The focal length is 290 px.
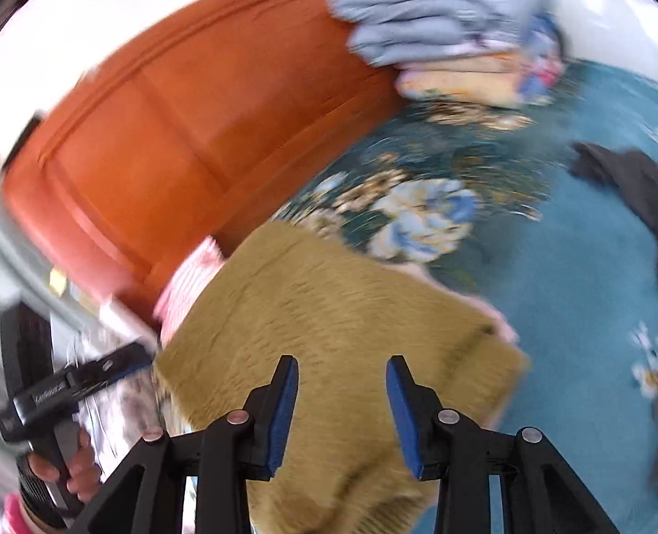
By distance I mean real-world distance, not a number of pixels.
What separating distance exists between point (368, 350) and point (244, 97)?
61.4cm

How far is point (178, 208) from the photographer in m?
0.556

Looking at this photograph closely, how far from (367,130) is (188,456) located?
834mm

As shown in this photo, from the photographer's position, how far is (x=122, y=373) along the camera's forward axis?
15.6 cm

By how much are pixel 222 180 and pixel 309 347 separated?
525 mm

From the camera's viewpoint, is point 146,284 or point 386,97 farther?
point 386,97

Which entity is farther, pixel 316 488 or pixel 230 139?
pixel 230 139

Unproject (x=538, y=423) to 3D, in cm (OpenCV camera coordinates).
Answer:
(18.3, 13.3, 17.3)

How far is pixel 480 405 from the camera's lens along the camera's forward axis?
4.54 inches

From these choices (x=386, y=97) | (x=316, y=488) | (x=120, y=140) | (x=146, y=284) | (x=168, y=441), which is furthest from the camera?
(x=386, y=97)

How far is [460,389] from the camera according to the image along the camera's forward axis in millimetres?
125

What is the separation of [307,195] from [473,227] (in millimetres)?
401

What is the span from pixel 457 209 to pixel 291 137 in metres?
0.439

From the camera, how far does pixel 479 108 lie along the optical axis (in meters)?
0.586

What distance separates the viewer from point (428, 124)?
0.624 metres

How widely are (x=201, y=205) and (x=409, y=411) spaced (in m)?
0.621

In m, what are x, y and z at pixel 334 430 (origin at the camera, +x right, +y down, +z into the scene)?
(0.003, 0.092, 0.143)

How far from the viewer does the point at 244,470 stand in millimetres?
59

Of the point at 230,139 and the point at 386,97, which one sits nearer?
the point at 230,139

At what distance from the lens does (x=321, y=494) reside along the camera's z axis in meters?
0.114

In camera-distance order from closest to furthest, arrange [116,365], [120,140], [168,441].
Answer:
[168,441] < [116,365] < [120,140]

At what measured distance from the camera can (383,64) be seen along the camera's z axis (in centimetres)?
64.0

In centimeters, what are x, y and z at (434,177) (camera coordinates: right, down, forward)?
(18.7, -16.4, 47.8)
